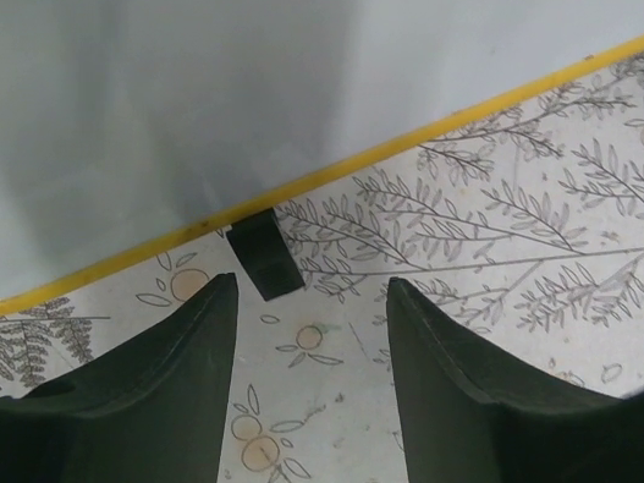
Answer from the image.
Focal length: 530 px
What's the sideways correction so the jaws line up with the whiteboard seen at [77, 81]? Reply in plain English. Measured left/right from the fingertips, the whiteboard sits 4 cm left.
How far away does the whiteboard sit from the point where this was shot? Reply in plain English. The whiteboard appears at a camera distance of 9 cm.
